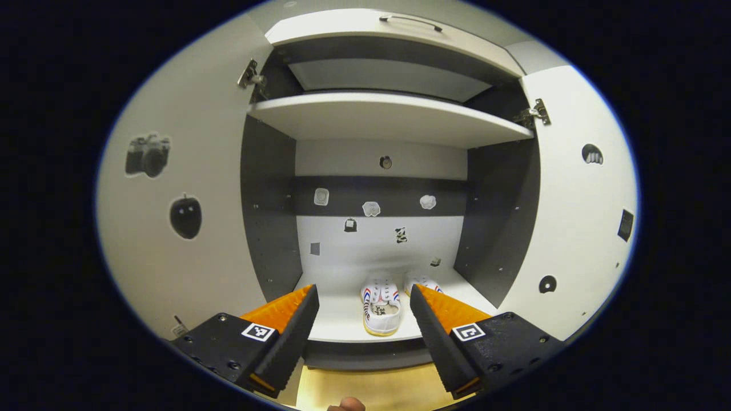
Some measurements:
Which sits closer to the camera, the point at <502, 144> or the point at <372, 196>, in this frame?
the point at <502, 144>
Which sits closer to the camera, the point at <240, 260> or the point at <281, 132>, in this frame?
the point at <240, 260>
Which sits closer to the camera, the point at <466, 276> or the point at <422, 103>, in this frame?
the point at <422, 103>
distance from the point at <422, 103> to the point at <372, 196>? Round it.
32 cm
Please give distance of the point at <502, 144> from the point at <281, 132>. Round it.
51 cm
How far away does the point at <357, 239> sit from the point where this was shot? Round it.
51 cm
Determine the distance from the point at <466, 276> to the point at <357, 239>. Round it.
36 cm
